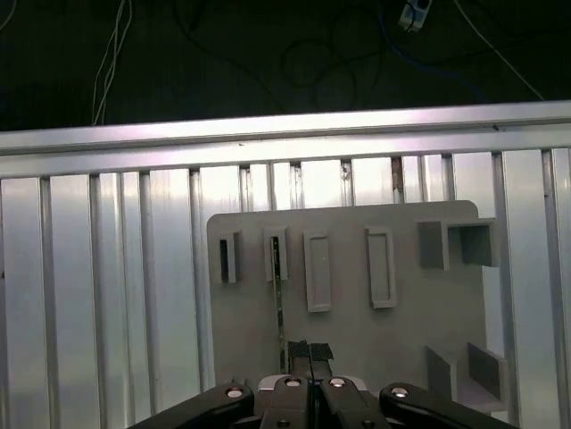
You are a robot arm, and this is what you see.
[INFO] distance pixel [435, 256] to pixel [70, 319] (centimetres): 27.9
[INFO] point-to-point distance pixel [219, 88]–pixel [557, 166] (centimetres): 99.4
[INFO] pixel [70, 319] distance to camera (centimetres): 27.5
[INFO] true distance pixel [470, 348] to pixel [22, 147] (centimetres): 37.9
[INFO] viewer distance to pixel [15, 44] (centimetres): 112.3
